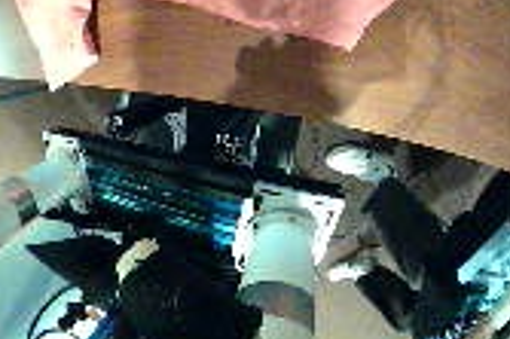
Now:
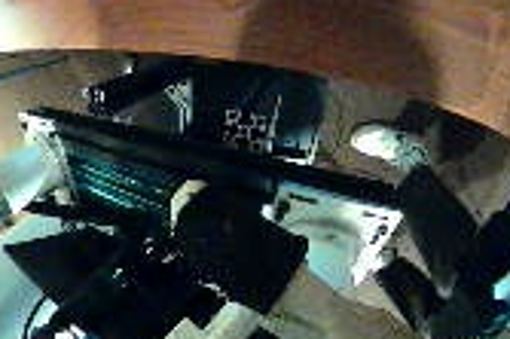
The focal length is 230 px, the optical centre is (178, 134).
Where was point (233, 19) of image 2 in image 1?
[222, 80]
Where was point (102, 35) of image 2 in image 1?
[137, 81]
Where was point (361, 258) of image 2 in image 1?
[317, 236]
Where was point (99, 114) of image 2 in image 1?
[117, 135]
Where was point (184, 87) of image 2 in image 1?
[179, 114]
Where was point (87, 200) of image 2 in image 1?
[100, 207]
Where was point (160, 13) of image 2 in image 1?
[179, 73]
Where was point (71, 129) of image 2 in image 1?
[91, 147]
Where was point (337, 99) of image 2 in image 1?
[313, 126]
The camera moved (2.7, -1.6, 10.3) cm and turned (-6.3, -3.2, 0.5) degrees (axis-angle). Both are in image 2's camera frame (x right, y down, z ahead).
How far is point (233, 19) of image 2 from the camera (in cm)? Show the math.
In image 1: (222, 80)
Lens distortion: too large to triangulate
Depth by eye ~ 12.7 cm
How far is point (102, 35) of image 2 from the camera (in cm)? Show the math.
In image 1: (137, 81)
Lens distortion: too large to triangulate
Depth by eye ~ 17.8 cm
